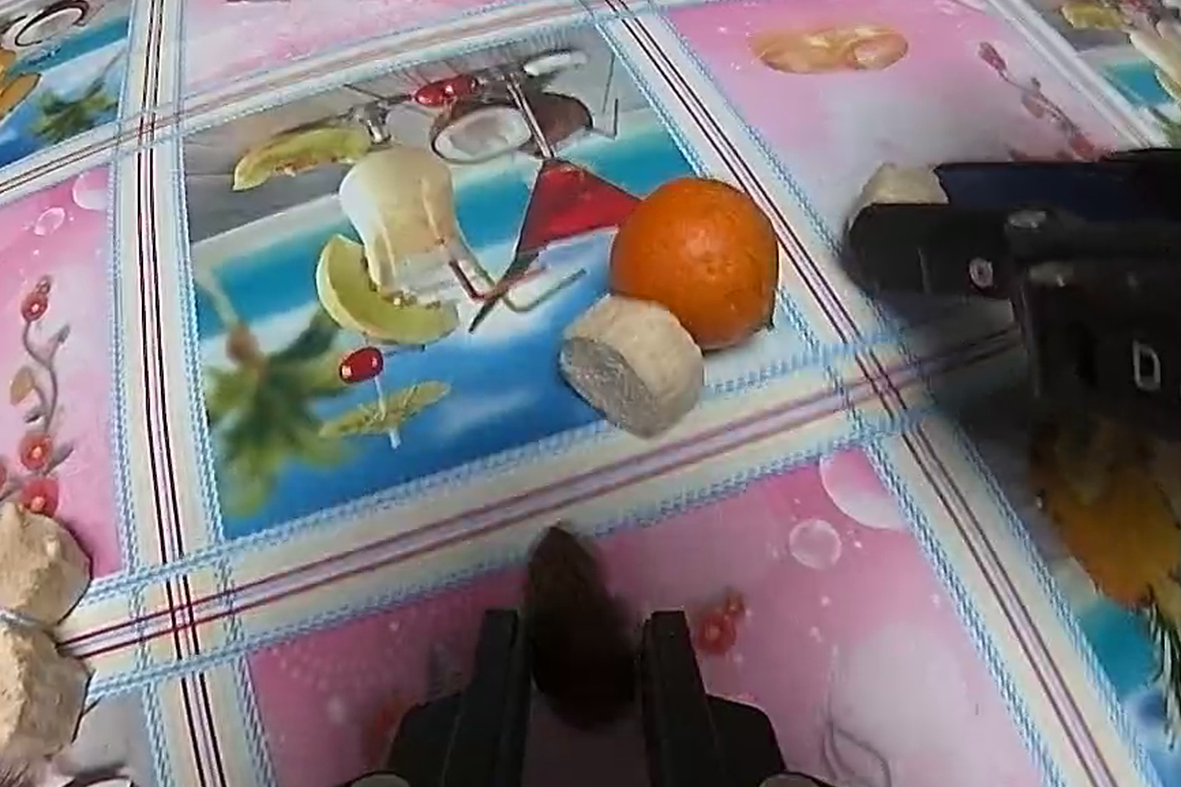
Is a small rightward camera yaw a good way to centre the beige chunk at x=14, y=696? No.
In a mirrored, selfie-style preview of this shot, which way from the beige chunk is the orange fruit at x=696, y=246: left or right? Left.
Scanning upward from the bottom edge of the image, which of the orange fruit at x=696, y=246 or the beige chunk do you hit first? The beige chunk.
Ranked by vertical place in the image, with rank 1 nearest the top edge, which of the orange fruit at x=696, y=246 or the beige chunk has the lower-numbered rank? The orange fruit.
